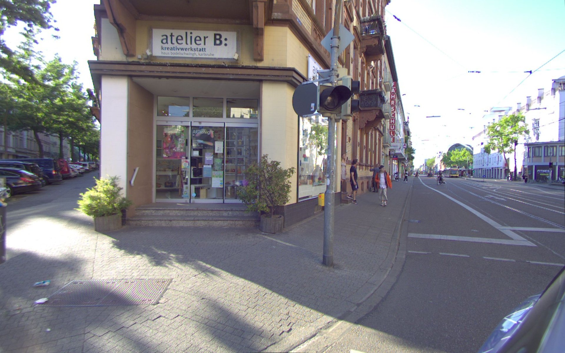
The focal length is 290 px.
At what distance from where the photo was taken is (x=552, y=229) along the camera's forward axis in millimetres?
7707

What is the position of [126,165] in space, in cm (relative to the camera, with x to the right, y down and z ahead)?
(-332, -16, 640)

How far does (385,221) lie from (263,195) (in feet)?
13.3

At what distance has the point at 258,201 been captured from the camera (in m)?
5.85

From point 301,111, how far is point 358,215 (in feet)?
16.0

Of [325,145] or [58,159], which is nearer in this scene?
[325,145]

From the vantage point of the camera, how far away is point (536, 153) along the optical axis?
49195 mm

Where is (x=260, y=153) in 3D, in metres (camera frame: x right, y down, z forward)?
(-0.40, -0.43, 6.56)

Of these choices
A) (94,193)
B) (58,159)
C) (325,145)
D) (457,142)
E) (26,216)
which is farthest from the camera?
(457,142)

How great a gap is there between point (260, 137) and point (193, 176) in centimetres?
264

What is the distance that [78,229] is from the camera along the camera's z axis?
6.04m

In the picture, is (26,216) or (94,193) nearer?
(94,193)

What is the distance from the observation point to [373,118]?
1580 centimetres

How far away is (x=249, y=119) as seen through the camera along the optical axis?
311 inches

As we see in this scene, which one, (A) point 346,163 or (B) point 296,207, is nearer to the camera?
(B) point 296,207

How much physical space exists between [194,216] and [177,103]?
3.61m

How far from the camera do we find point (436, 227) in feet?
27.0

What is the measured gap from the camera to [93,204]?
19.5ft

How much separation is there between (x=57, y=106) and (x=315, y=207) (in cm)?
3365

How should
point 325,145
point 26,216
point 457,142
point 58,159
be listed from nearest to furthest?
point 26,216
point 325,145
point 58,159
point 457,142

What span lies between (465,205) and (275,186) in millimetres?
10993

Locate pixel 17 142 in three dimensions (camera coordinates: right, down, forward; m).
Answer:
(-62.94, -7.12, 70.33)

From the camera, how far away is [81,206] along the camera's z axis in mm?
5757
